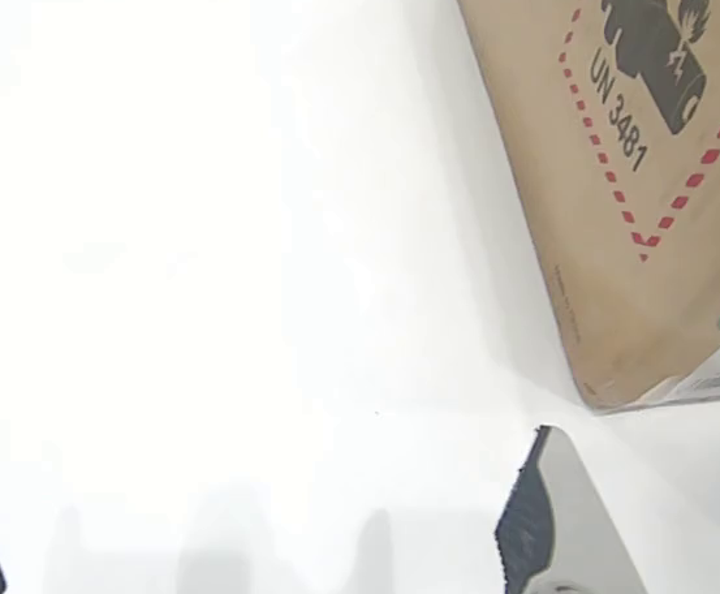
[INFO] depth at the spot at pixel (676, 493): 232 mm
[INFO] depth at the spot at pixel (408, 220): 297 mm
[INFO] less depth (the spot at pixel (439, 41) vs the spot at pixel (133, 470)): the spot at pixel (133, 470)
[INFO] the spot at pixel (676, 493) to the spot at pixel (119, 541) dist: 196 mm
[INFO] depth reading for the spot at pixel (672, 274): 199 mm
